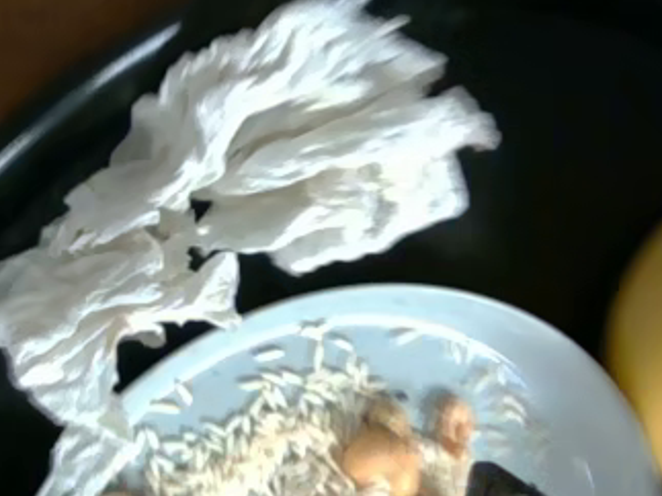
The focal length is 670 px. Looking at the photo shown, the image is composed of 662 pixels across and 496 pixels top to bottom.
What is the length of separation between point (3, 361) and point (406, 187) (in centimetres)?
10.6

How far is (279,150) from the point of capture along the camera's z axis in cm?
14.5

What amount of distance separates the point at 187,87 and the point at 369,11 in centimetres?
4.7

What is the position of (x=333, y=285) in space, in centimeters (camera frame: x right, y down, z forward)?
(0.0, 1.0, 17.4)

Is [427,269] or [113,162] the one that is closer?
[113,162]

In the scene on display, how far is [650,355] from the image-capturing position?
18.2 centimetres

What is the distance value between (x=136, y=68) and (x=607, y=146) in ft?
0.44

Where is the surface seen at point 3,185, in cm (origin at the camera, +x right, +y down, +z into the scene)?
(-6.9, -1.3, 13.2)

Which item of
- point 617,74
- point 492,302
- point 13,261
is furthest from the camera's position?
point 617,74

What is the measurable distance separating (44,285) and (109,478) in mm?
56

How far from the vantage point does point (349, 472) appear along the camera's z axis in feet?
0.58

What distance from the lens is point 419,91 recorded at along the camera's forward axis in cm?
15.9

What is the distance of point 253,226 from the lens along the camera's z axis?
5.83 inches

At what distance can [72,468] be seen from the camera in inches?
5.89

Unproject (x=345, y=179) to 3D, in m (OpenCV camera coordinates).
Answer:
(0.003, -0.015, 0.153)

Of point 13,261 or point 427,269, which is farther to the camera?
point 427,269

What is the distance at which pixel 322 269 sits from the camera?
17.3cm

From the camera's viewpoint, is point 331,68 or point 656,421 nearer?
point 331,68

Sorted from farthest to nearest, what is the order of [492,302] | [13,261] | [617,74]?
1. [617,74]
2. [492,302]
3. [13,261]

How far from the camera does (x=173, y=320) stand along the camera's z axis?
0.15 m

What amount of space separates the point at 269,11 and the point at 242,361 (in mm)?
83

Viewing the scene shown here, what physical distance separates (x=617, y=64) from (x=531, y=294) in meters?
0.07

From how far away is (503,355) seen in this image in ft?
0.60
